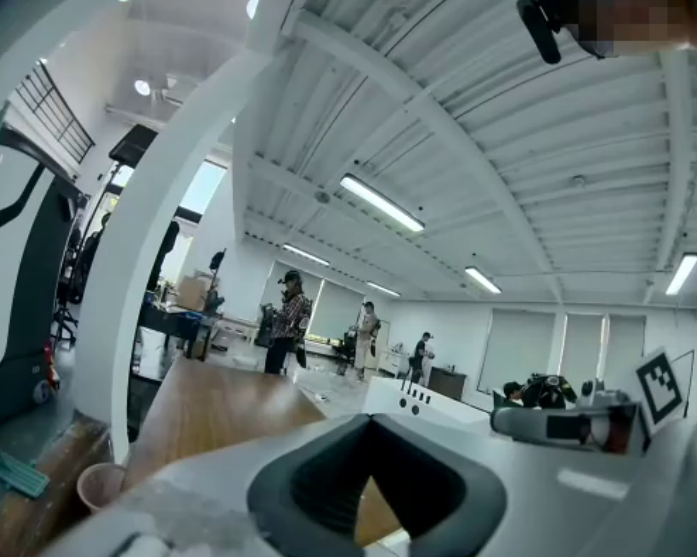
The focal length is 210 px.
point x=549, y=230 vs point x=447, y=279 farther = Point x=447, y=279
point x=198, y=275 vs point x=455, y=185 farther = Point x=198, y=275
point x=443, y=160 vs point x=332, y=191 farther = Point x=332, y=191
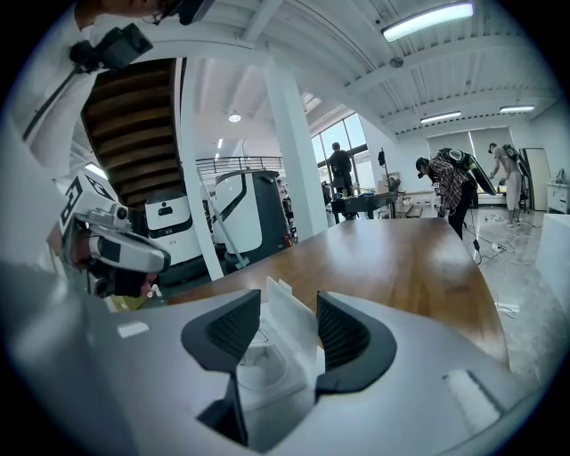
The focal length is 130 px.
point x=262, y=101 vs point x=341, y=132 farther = Point x=341, y=132
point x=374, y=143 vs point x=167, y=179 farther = Point x=374, y=143
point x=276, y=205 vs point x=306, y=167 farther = Point x=276, y=205
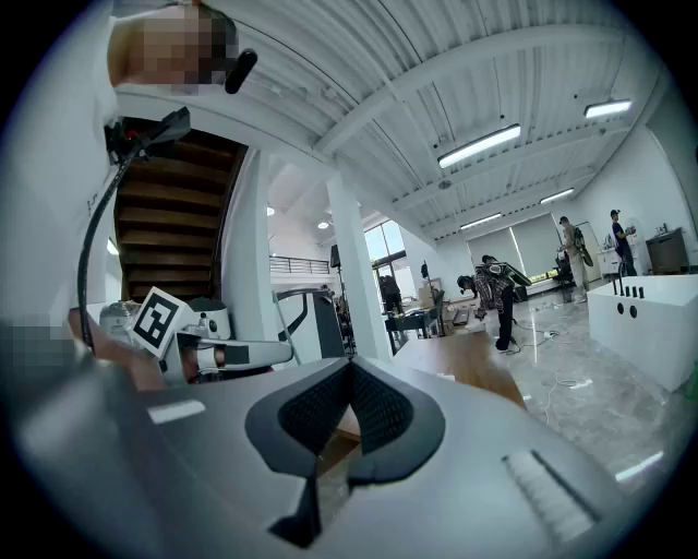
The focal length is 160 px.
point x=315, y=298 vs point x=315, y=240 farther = Point x=315, y=240
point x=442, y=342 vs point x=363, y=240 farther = Point x=363, y=240
